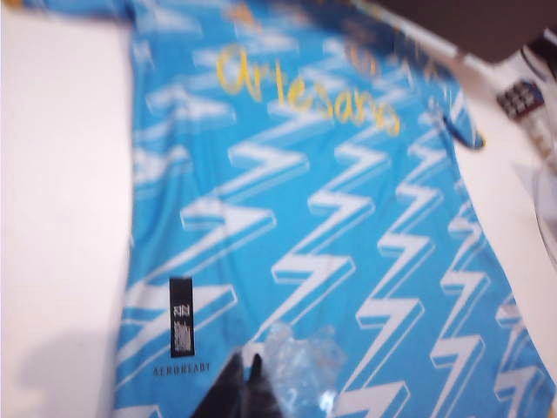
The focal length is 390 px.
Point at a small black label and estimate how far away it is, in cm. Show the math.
Location: (181, 316)
Edges: (181, 278), (182, 356)
Size in the image = √((182 - 181)² + (356 - 278)²) = 78 px
Actual size ≈ 5.3 cm
Distance = focal length × actual size / size in the image = 390 × 5.3 / 78 = 26.5 cm
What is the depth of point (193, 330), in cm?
27.5
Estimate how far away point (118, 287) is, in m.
0.262
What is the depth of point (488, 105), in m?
0.783
